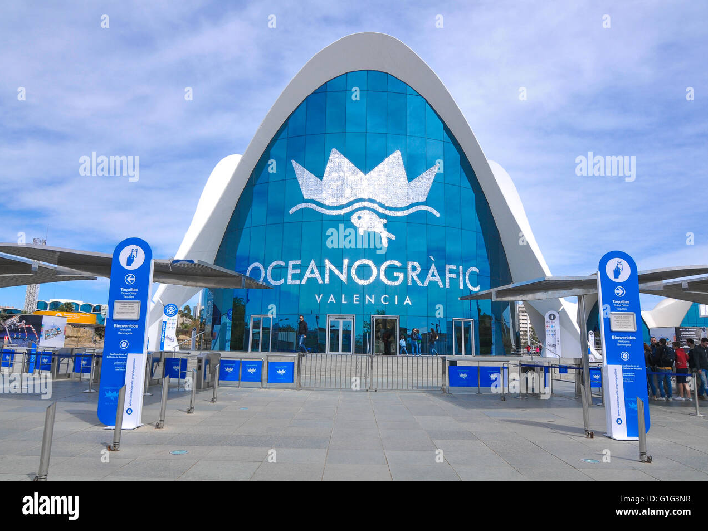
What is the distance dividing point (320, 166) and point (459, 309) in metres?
12.5

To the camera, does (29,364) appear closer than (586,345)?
No

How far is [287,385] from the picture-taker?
666 inches

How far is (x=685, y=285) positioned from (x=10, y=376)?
22273 mm

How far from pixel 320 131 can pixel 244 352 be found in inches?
583

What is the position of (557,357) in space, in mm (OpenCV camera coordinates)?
(10623, 4826, 25148)

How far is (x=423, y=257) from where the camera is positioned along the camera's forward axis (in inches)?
1162

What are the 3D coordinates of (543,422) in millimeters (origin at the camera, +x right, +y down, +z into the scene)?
(4120, 3415, 10471)

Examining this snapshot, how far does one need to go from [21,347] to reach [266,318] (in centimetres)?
1312

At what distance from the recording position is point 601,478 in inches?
235

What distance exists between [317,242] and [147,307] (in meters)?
20.4

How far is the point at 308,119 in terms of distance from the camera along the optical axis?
105ft

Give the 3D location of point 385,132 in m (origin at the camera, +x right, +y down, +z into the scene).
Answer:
(2.04, -8.50, 30.91)

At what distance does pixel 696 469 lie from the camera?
6523 millimetres

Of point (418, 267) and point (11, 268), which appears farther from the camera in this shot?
point (418, 267)

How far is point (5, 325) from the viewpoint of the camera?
31119 millimetres

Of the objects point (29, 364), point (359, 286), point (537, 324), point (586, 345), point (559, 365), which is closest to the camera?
point (586, 345)

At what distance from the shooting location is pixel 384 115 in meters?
31.4

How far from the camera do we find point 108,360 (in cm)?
901

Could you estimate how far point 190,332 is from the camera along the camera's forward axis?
242 feet

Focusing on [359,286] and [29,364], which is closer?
[29,364]

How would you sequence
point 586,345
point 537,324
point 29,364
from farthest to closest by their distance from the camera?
point 537,324, point 29,364, point 586,345
